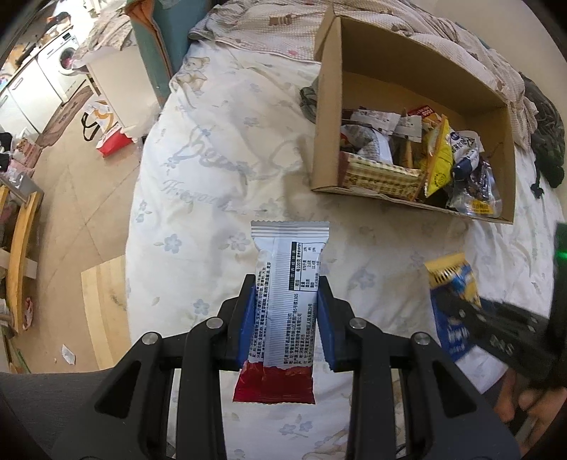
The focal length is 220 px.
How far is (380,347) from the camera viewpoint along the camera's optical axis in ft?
0.207

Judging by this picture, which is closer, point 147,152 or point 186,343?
point 186,343

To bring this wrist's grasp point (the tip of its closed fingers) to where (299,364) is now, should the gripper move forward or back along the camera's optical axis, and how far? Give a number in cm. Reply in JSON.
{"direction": "back", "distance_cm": 4.1}

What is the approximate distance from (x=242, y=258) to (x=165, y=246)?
87mm

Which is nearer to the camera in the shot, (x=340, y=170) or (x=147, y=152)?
(x=340, y=170)

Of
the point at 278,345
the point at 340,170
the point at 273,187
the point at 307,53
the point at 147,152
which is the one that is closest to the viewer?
the point at 278,345

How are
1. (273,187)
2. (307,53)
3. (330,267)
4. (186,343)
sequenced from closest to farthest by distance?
1. (186,343)
2. (330,267)
3. (273,187)
4. (307,53)

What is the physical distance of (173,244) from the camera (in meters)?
0.210

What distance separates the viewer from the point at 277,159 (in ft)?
0.839

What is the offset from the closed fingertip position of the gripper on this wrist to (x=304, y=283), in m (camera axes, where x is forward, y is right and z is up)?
(-0.024, 0.010, 0.007)

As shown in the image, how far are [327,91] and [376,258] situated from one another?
0.591 feet

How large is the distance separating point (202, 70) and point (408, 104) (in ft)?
1.247

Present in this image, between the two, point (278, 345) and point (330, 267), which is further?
point (330, 267)

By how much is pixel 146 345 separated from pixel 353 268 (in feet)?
0.648

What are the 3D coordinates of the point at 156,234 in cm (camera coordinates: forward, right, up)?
(21.4, -14.4, -0.9)

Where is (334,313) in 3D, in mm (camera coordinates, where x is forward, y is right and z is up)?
(86, 21, -37)

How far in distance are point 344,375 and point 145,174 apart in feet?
1.112

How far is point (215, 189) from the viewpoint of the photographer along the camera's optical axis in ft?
0.768

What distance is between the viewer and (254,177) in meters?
0.245

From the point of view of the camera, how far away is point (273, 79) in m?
0.329

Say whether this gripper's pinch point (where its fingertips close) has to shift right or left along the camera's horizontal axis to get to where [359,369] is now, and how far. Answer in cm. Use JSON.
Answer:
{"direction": "right", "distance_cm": 2.5}

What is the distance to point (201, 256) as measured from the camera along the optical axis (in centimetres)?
20.7

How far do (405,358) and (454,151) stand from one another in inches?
10.16

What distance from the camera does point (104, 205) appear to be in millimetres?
713

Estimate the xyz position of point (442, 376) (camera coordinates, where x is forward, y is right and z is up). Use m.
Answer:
(0.045, 0.053, -0.050)

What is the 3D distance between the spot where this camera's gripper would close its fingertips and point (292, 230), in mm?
35

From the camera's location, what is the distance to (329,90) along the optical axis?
17.3 cm
